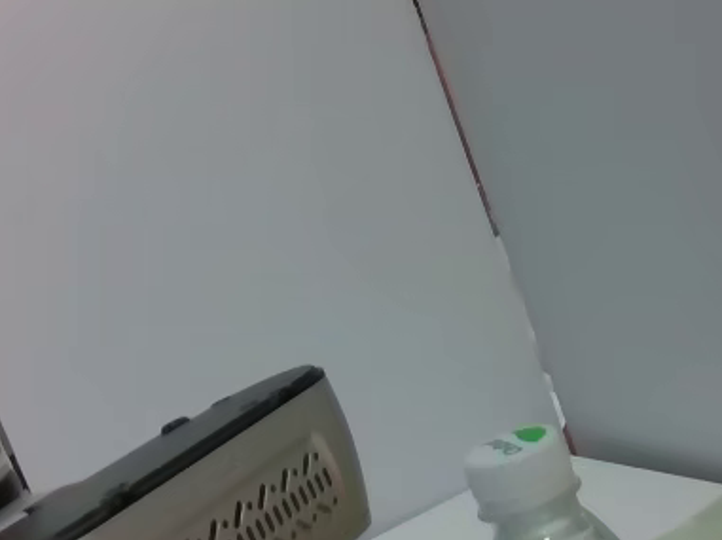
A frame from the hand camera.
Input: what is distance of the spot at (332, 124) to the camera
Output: 891 mm
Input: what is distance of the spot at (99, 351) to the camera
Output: 838 mm
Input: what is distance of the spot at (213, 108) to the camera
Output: 863 mm
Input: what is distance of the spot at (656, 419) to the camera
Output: 810 mm
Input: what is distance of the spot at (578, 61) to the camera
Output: 736 mm
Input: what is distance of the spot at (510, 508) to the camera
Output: 342 mm
